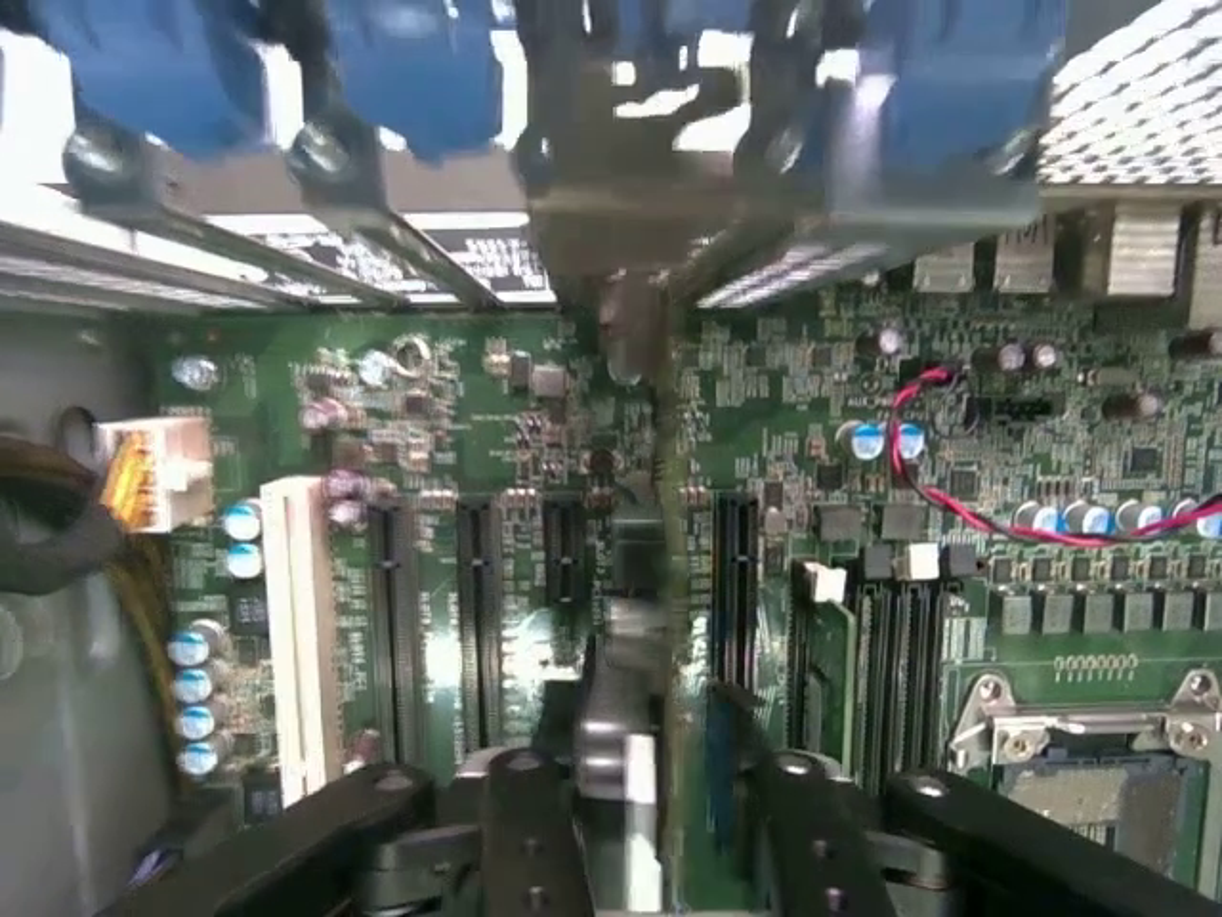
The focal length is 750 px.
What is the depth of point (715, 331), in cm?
17.8
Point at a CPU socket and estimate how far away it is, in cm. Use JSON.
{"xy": [1091, 765], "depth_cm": 19.3}
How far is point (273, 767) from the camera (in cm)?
18.5
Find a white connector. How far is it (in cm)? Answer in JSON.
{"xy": [157, 469], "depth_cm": 15.4}
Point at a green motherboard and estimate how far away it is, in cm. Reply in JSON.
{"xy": [459, 421], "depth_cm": 17.8}
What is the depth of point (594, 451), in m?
0.180
